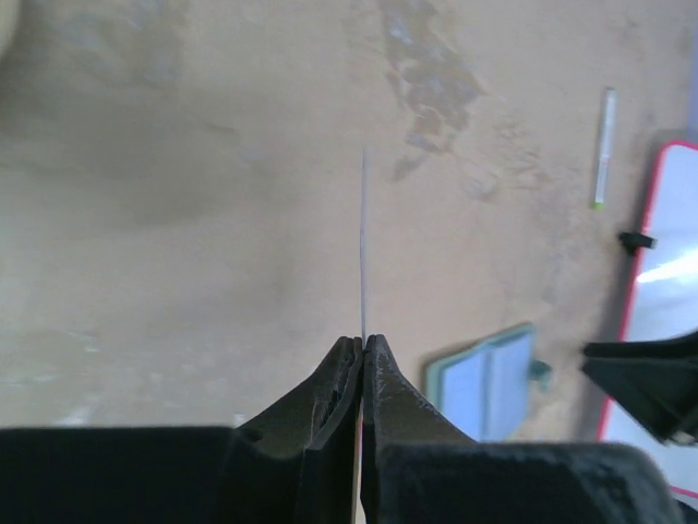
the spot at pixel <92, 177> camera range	0.22 m
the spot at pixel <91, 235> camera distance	0.22 m
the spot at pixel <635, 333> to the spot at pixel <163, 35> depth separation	0.31 m
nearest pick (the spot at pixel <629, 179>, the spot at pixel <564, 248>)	the spot at pixel <564, 248>
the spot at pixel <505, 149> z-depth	0.40 m
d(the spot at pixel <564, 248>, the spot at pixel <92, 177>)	0.43 m
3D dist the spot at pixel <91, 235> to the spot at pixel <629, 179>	0.58 m
